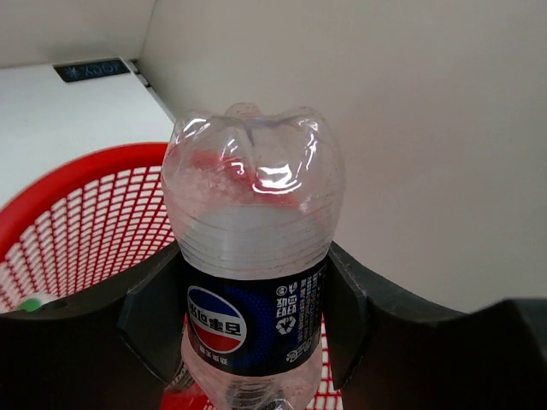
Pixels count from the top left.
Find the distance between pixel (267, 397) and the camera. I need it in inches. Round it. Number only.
5
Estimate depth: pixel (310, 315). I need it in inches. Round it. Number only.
5
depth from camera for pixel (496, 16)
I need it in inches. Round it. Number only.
13
